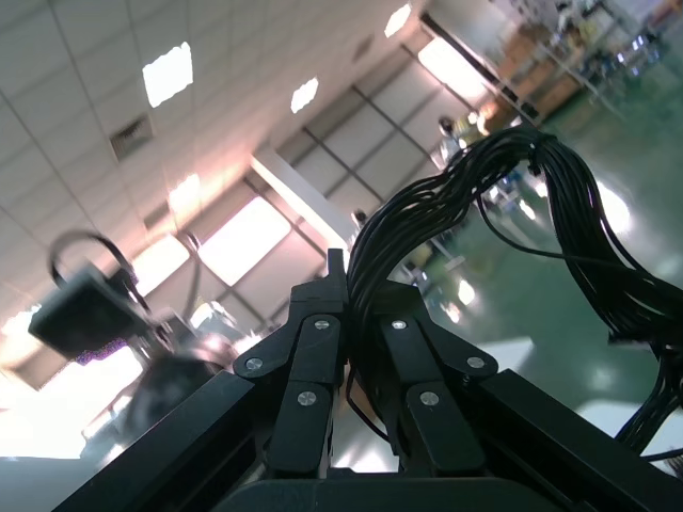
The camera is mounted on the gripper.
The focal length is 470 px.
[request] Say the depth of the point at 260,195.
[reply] Close to 33.1 ft.
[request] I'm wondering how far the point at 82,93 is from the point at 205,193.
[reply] Straight line: 15.0 ft.
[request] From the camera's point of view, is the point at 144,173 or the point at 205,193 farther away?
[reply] The point at 205,193, by depth.
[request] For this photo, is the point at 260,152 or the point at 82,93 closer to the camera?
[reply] Should be the point at 82,93.
